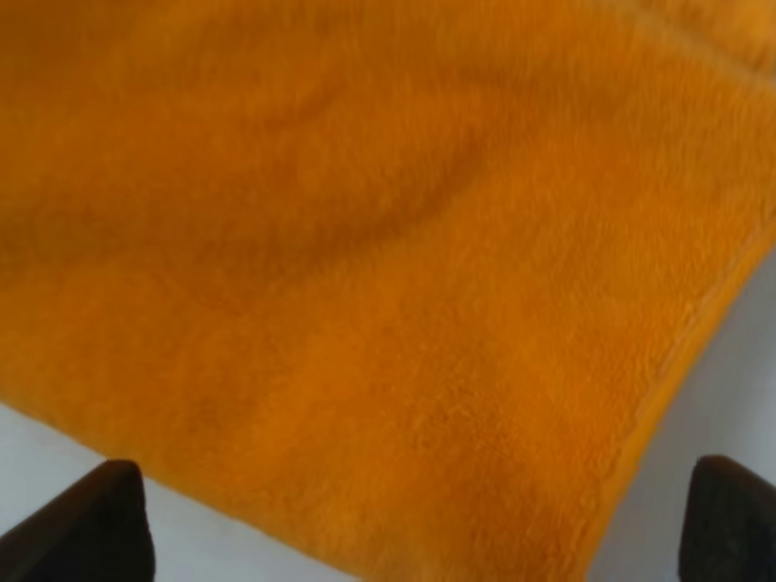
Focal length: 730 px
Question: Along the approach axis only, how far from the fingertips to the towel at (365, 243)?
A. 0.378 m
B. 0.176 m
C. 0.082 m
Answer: C

